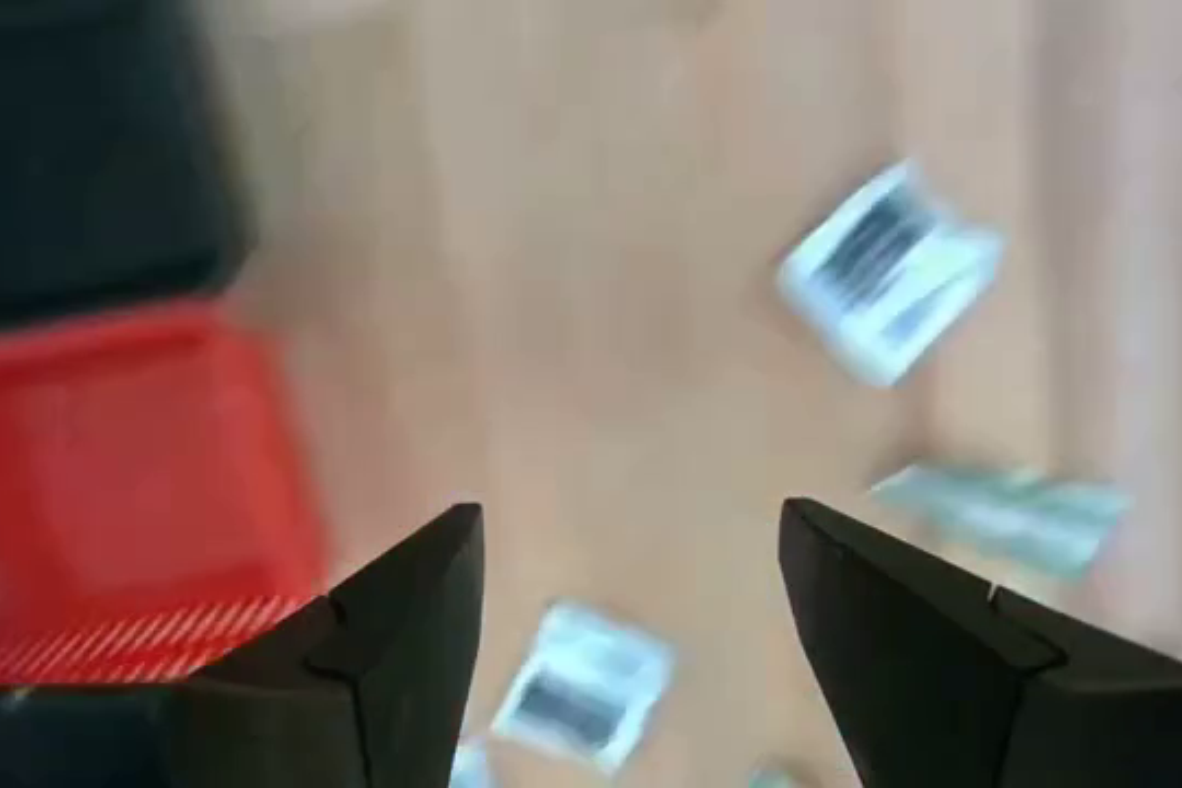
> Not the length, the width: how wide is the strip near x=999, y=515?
3.2 centimetres.
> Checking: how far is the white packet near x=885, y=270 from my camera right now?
22.3 centimetres.
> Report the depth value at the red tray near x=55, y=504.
24.2 centimetres.
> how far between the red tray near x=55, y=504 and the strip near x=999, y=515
32.4 centimetres.
